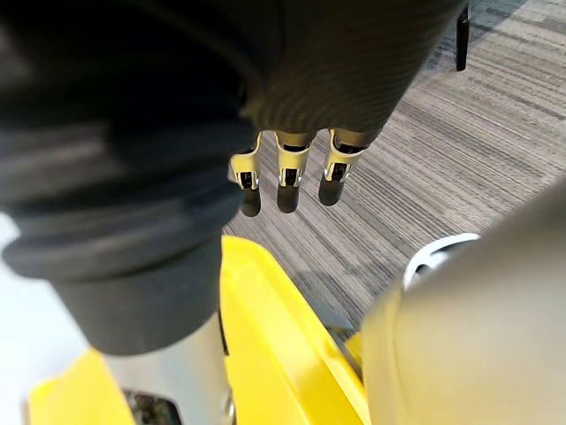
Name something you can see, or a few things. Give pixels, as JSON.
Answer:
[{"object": "lid", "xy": [284, 345]}]

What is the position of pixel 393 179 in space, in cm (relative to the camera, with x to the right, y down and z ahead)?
(26.8, -9.9, 59.9)

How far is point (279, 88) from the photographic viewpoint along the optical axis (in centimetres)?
6.4

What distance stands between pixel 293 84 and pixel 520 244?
0.084 m

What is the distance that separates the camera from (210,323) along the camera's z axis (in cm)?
6.8

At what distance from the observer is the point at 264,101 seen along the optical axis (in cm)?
6.7

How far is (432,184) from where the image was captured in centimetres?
55.8

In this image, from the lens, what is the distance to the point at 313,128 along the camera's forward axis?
8.5cm

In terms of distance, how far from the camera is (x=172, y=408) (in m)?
0.065

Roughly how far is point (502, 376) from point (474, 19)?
86.5 cm

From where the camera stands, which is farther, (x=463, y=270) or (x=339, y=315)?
(x=339, y=315)

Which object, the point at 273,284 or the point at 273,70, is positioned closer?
the point at 273,70

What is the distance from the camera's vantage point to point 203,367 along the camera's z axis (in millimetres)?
68

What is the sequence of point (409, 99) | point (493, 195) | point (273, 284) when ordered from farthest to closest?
point (409, 99)
point (493, 195)
point (273, 284)

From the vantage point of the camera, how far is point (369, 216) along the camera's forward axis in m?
0.599

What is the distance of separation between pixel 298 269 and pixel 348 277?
12.0 cm

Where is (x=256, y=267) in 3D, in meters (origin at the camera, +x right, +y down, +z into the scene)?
(-0.016, 0.037, 0.225)

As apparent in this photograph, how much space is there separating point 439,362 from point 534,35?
31.91 inches
